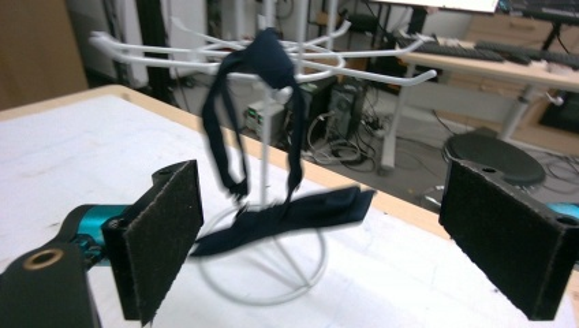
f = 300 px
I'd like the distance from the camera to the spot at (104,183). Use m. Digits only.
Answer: 0.379
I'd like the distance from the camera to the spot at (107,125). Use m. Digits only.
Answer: 0.507
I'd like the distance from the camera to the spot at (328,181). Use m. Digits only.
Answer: 0.446
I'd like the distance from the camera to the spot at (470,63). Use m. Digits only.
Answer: 1.158
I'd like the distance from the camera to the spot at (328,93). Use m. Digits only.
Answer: 1.661
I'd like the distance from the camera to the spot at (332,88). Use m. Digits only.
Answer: 1.661
